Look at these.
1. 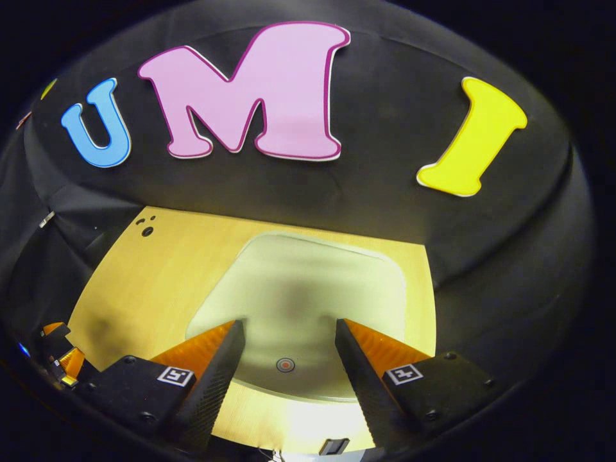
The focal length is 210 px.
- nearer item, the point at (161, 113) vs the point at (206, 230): The point at (161, 113).
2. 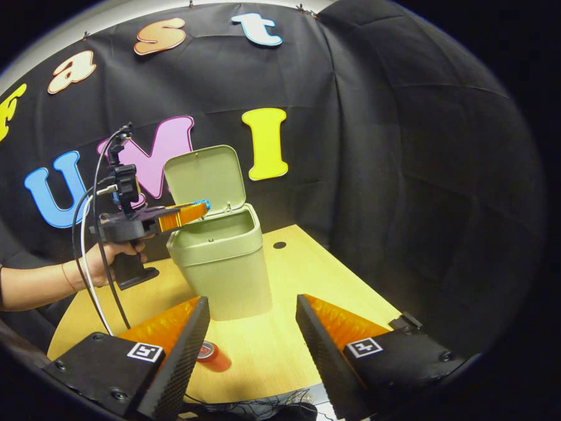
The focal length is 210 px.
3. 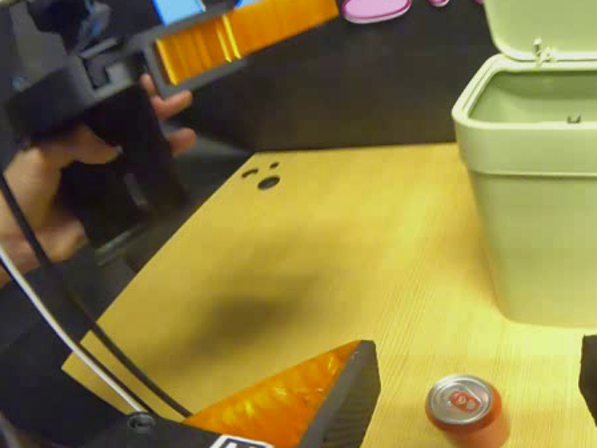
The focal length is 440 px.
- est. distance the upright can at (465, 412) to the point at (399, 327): 0.221 m.
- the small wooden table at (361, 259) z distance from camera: 0.615 m.
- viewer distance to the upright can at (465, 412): 0.265 m.
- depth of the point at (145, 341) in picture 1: 0.327 m.
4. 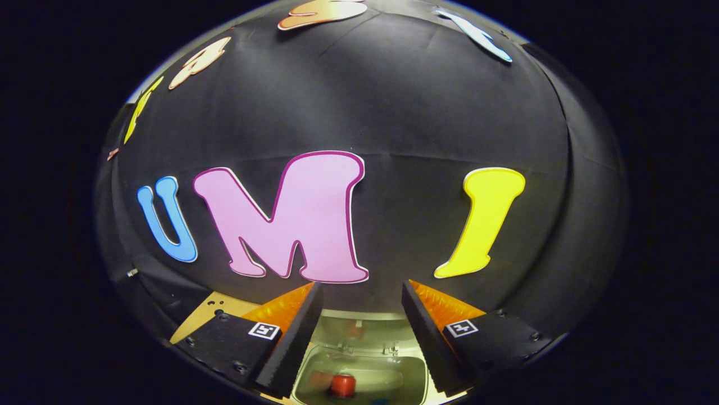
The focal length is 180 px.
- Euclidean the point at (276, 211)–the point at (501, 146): 0.419 m.
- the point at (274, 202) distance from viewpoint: 0.288 m.
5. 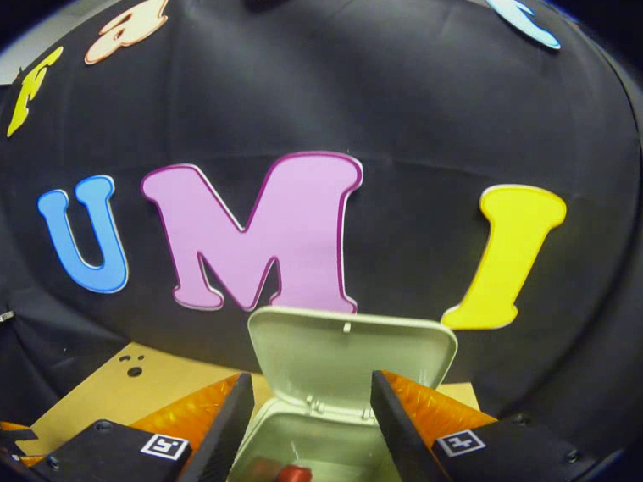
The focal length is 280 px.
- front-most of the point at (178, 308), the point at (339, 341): The point at (339, 341).
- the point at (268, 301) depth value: 0.460 m.
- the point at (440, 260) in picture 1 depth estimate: 0.576 m.
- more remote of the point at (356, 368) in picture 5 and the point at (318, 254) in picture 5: The point at (318, 254) in picture 5.
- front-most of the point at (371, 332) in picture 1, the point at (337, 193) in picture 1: The point at (371, 332) in picture 1.
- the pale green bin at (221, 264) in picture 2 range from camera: 0.376 m.
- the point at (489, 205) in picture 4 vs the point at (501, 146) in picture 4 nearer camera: The point at (501, 146) in picture 4.
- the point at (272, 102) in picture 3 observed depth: 0.879 m.
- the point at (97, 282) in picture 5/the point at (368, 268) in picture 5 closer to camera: The point at (368, 268) in picture 5.
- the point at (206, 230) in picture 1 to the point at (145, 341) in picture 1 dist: 0.442 m.
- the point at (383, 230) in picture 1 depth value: 0.556 m.
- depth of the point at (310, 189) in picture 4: 0.277 m.
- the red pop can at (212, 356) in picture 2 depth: 0.250 m.
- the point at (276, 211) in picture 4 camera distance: 0.295 m.
